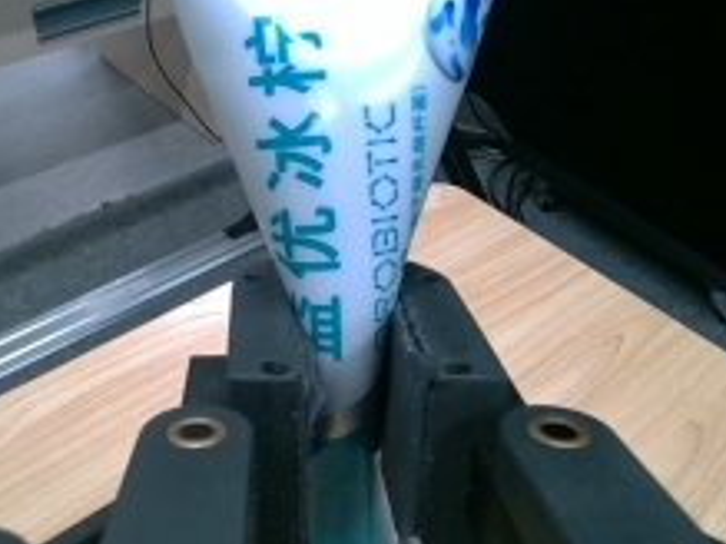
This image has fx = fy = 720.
I want to know how far the toothpaste tube @ (339, 164) is from the camera.
(a) 4.6 centimeters (b) 13.0 centimeters (c) 21.7 centimeters (d) 7.8 centimeters
Answer: d
What's the additional depth of the surface at (114, 41) compared with the surface at (107, 240)?
(a) 26.9 centimeters (b) 45.6 centimeters (c) 15.9 centimeters (d) 77.3 centimeters
Answer: b
Estimate the camera's range to the surface at (631, 58).
(a) 218.8 centimeters (b) 131.5 centimeters (c) 363.9 centimeters
Answer: b
Give the depth of the surface at (598, 383) relative to the camera.
(a) 87.5 centimeters (b) 42.0 centimeters
Answer: b
Which of these is closer to the viewer: the surface at (701, 300) or the surface at (356, 213)?
(a) the surface at (356, 213) (b) the surface at (701, 300)
Answer: a
Give the depth of the surface at (363, 422) relative to the camera.
(a) 4.7 centimeters (b) 1.2 centimeters (c) 2.4 centimeters (d) 9.6 centimeters
Answer: d
I need the actual distance from the toothpaste tube @ (339, 164) to the surface at (363, 422), not the on-screen one.
(a) 3.6 centimeters (b) 7.0 centimeters
Answer: a
